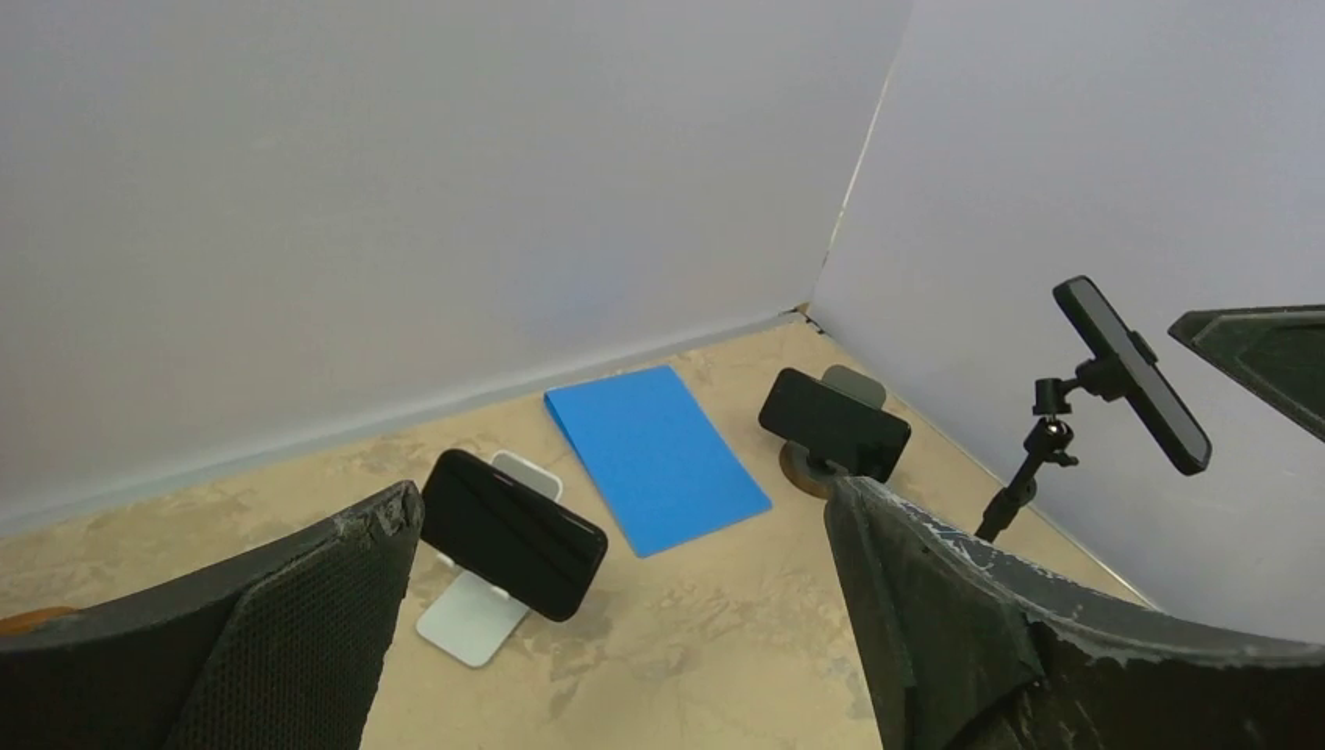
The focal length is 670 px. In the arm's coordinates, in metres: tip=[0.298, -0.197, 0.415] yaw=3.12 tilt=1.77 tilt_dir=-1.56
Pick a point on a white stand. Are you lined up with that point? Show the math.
White stand: at (466, 622)
Going straight down, the gripper lands: below the picture
Error right in the picture ~ -0.092 m
Error up in the picture ~ 0.211 m
Picture right, in the arm's axes = (cos(yaw), sin(yaw)) = (cos(3.12), sin(3.12)) = (-1.000, 0.022)
Picture up, in the arm's axes = (-sin(yaw), cos(yaw)) = (-0.022, -1.000)
Move = error right * picture right + error up * picture up = -0.092 * (-1.000, 0.022) + 0.211 * (-0.022, -1.000) = (0.087, -0.213) m
Goal = tip + move = (0.298, -0.197) + (0.087, -0.213) = (0.385, -0.410) m
Length of the move = sqrt(0.087**2 + (-0.213)**2) = 0.230 m
Lined up (within 0.02 m)? 0.230 >= 0.02, so no
